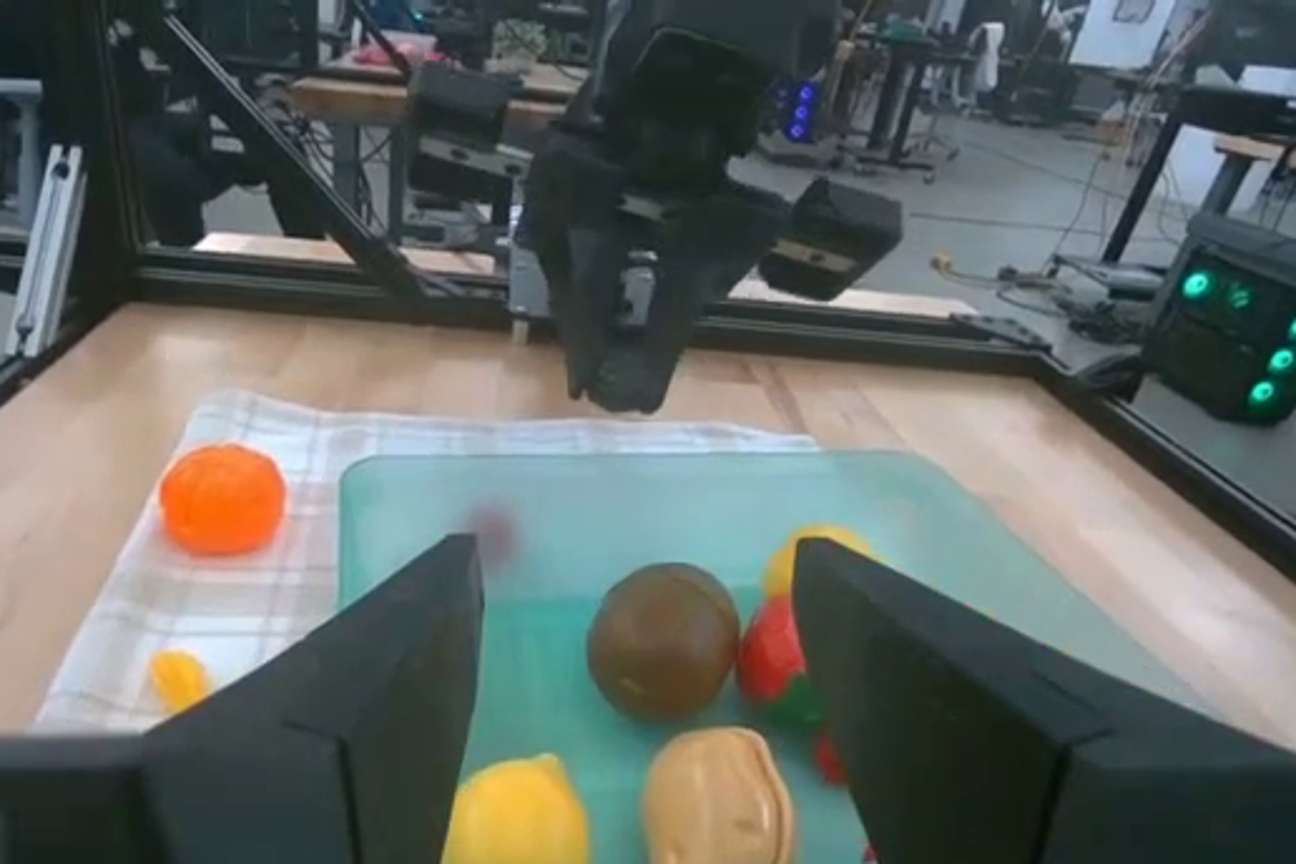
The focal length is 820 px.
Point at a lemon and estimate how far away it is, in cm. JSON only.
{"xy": [516, 857], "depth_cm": 20.6}
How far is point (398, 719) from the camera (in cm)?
7.4
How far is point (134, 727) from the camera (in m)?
0.273
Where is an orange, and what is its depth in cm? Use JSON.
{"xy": [222, 493], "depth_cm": 34.7}
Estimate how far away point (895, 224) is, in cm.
30.1
